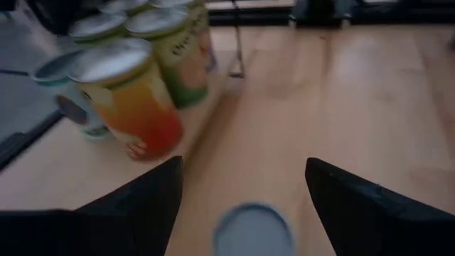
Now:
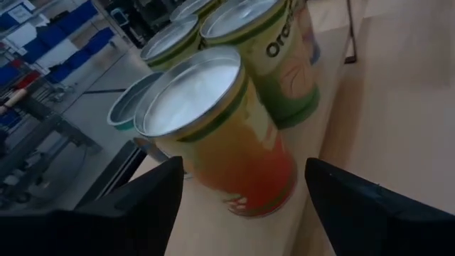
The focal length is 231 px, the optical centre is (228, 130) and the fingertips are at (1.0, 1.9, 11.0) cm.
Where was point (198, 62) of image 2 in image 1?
[122, 46]
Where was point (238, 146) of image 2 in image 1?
[142, 101]
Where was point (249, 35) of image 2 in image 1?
[160, 36]
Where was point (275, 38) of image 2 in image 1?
[179, 43]
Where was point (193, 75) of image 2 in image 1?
[117, 53]
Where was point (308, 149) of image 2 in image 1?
[193, 124]
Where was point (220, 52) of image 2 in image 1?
[138, 43]
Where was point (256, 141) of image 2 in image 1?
[154, 99]
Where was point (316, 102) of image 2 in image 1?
[205, 96]
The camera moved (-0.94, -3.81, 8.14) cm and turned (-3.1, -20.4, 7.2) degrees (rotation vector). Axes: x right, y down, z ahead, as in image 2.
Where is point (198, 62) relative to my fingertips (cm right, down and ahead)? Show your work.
In image 1: (122, 46)
Lens distortion: small, but the point shifts too little to triangulate reliably
Depth ≈ 13.9 cm
Right of the camera = (x - centre x) · depth / focal length = (198 - 228) · 13.9 / 231 = -1.8 cm
Down from the camera = (y - centre y) · depth / focal length = (62 - 130) · 13.9 / 231 = -4.1 cm
From the fingertips = (right, down, depth) - fingertips = (-1.8, -4.1, 13.9) - (1.0, 1.9, 11.0) = (-2.8, -6.0, 2.9) cm
Between the fingers? no
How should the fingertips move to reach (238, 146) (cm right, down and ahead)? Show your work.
In image 1: (142, 101)
Lens distortion: small
Without the rotation = (142, 101) rotated by (3.1, 20.4, -7.2) degrees = (224, 96)
Parallax in y = 96 - 146 = -50 px
Pixels from centre = 96 - 130 = -34 px
Depth = (focal length · move down - pixels from centre · move ahead) / parallax = (231 · (-3.81) - (-34) · 8.14) / (-50) = (-880.11 - (-276.76)) / (-50) = -603.35 / (-50) = 12.1 cm
Right of the camera = (x - centre x) · depth / focal length = (238 - 228) · 12.1 / 231 = 0.5 cm
Down from the camera = (y - centre y) · depth / focal length = (146 - 130) · 12.1 / 231 = 0.8 cm
From the fingertips = (right, down, depth) - fingertips = (0.5, 0.8, 12.1) - (1.0, 1.9, 11.0) = (-0.5, -1.1, 1.1) cm
Between the fingers? maybe
